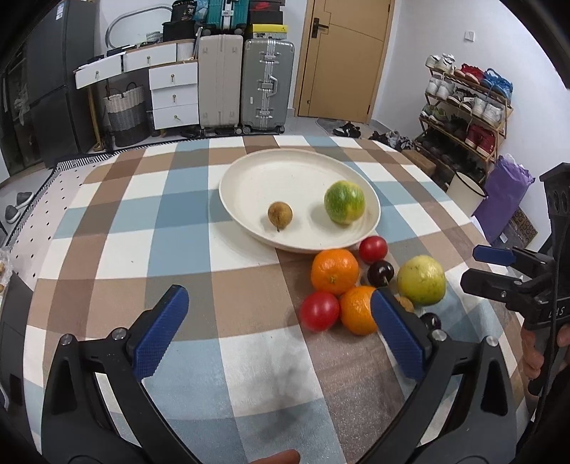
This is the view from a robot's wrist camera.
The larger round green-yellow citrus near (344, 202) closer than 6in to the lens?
no

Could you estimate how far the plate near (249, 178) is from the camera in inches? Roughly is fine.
12in

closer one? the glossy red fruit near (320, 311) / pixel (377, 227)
the glossy red fruit near (320, 311)

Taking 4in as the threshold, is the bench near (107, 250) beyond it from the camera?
yes

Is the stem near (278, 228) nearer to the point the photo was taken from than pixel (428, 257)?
no

